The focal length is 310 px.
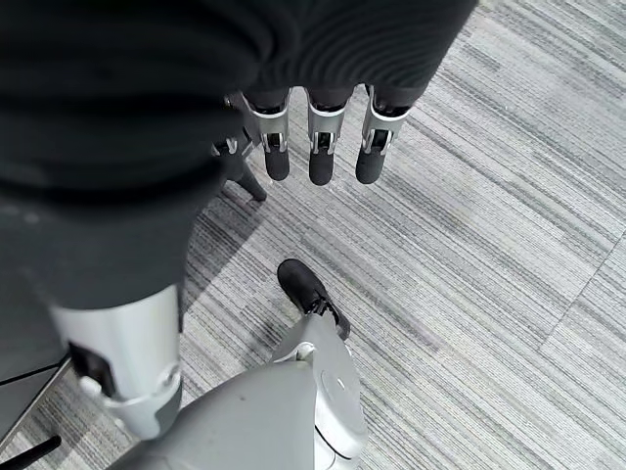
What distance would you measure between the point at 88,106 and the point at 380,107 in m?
0.099

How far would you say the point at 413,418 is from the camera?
0.553m

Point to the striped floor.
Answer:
(488,246)

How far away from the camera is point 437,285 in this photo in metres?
0.580

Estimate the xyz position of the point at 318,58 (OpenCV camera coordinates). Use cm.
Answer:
(0.5, -4.4, 7.1)

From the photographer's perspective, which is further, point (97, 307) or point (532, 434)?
point (532, 434)

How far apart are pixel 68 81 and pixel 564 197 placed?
2.488 ft

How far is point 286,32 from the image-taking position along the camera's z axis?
61 mm

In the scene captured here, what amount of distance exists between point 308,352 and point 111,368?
0.822ft

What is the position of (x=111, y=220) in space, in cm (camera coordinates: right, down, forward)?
(-3.3, -0.5, 5.5)

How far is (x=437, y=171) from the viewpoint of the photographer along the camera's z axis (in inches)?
24.10

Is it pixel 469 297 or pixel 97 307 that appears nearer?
pixel 97 307

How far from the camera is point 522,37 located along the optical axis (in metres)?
0.633

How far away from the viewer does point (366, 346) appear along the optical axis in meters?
0.578

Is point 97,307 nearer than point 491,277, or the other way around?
point 97,307

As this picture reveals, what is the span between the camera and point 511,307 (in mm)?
561

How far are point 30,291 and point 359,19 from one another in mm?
339

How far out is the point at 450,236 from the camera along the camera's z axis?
1.939ft
